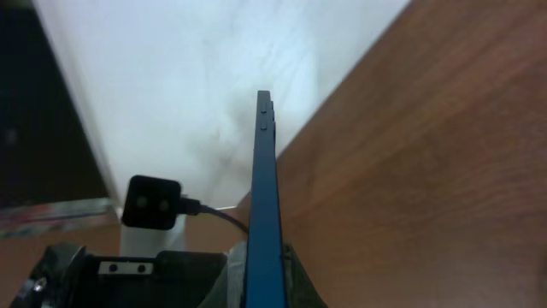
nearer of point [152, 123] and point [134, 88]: point [134, 88]
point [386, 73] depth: 14.4 in
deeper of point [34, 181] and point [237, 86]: point [34, 181]
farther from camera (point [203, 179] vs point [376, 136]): point [203, 179]
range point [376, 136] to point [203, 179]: 18.5 in
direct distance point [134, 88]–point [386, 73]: 13.2 in
